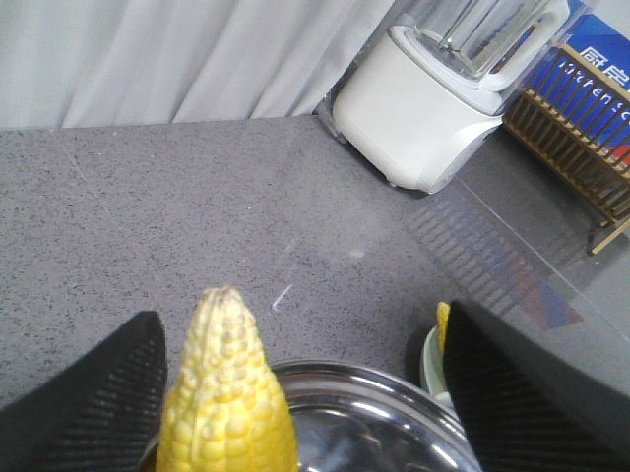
- the spot at 233,27 depth (from camera): 19.2 in
- 3D dist the spot at 285,31 to the upright cob at 229,393: 19.6 in
- distance from the spot at 132,171 to the spot at 48,311: 6.7 in
- distance camera to the spot at 495,281: 27.0 in
- the upright cob at 229,393 distance from viewpoint: 5.3 in
- the spot at 285,31 camera depth: 22.0 in
